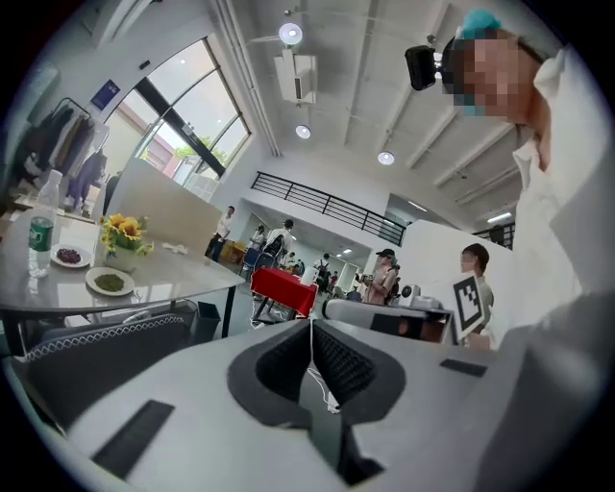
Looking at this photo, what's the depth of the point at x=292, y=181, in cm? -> approx. 516.0cm
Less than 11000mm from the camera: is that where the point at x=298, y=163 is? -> yes
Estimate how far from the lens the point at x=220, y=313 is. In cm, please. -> approx. 156.0cm
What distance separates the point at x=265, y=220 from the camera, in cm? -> approx. 662.7cm
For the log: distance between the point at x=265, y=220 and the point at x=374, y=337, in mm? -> approx. 7024mm
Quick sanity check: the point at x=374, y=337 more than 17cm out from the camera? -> no
